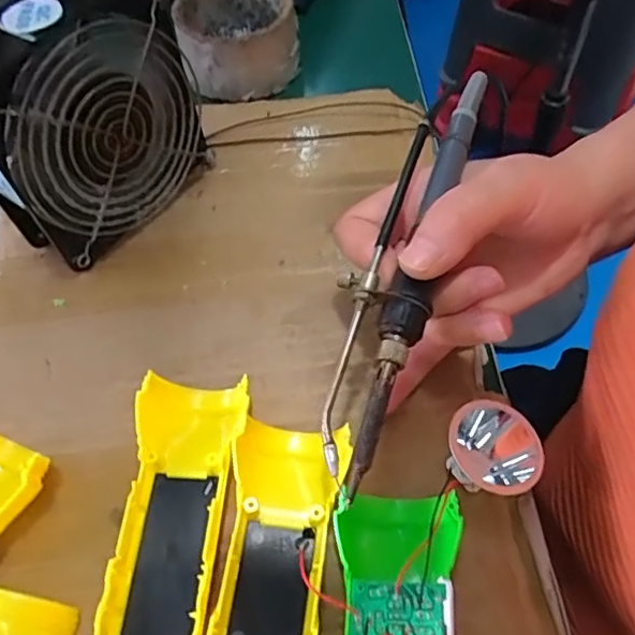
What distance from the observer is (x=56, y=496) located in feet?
0.95

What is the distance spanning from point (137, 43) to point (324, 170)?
0.14 meters

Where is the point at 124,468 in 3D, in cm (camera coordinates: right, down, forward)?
(-9.4, 7.4, 29.8)

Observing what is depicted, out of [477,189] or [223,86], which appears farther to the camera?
[223,86]

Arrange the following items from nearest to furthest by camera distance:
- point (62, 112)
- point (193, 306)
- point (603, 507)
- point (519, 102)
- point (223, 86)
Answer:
point (603, 507) → point (62, 112) → point (193, 306) → point (223, 86) → point (519, 102)

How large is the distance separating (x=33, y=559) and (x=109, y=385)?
0.295 ft

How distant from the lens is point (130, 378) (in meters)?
0.32

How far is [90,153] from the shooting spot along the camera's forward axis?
32.9 centimetres

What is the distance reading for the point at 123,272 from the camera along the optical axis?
1.199ft

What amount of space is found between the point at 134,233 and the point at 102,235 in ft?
0.07

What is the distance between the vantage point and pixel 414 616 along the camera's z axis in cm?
22.6

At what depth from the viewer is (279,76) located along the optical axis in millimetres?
452

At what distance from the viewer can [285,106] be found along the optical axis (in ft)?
1.43

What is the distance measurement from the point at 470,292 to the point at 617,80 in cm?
112.4

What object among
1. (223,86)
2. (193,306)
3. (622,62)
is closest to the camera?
(193,306)

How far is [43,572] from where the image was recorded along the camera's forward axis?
27.1 centimetres

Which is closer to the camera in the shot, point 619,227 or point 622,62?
point 619,227

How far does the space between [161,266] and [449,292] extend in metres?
0.18

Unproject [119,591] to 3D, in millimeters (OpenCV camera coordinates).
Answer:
(-83, 116, 254)

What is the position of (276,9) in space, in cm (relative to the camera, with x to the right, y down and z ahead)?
(-3.0, -22.8, 46.5)

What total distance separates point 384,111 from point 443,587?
1.034ft

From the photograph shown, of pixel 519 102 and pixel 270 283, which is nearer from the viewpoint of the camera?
pixel 270 283

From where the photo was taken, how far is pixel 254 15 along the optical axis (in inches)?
18.72
